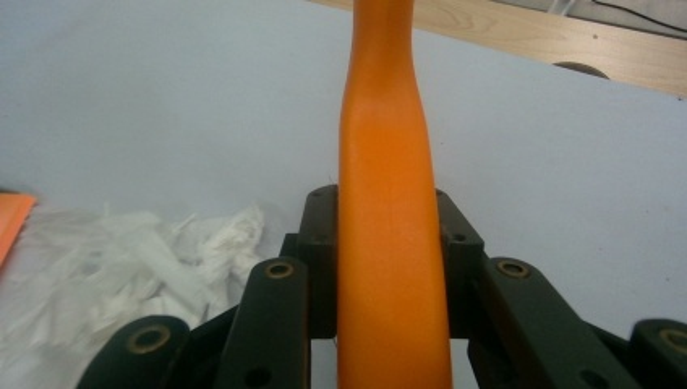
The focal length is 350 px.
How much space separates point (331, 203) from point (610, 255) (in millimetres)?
144

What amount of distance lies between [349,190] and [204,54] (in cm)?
24.0

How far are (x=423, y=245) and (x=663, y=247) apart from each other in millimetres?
156

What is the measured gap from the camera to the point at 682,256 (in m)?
0.16

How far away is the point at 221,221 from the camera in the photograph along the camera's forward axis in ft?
0.60

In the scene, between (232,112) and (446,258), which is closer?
(446,258)

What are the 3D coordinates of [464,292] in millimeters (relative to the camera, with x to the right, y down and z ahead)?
(27, 22, 78)

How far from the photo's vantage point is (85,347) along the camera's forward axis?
120 millimetres

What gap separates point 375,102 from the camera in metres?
0.09

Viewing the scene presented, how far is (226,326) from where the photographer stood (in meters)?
0.07

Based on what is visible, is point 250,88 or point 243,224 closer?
point 243,224

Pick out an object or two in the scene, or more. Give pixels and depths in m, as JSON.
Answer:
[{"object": "paper scraps", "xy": [122, 260], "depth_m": 0.146}]

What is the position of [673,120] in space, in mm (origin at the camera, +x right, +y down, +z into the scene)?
(189, -42, 201)

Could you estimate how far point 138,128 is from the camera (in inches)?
9.04

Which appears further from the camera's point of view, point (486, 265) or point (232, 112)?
point (232, 112)

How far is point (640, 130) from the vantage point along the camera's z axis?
0.653 feet

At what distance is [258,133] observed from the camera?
0.22 metres

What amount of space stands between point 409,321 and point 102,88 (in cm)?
28.4
